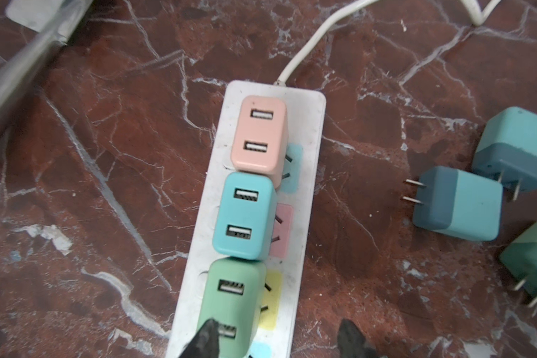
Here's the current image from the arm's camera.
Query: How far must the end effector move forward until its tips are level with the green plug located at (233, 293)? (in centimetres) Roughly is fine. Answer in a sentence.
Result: In the pointing direction, the distance still to close between the jaws and the green plug located at (233, 293) is 2 cm.
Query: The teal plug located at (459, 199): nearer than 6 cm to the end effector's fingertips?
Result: no
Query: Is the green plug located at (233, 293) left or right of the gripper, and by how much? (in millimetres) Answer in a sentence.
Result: With respect to the gripper tips, the lateral displacement of the green plug located at (233, 293) is 21 mm left.
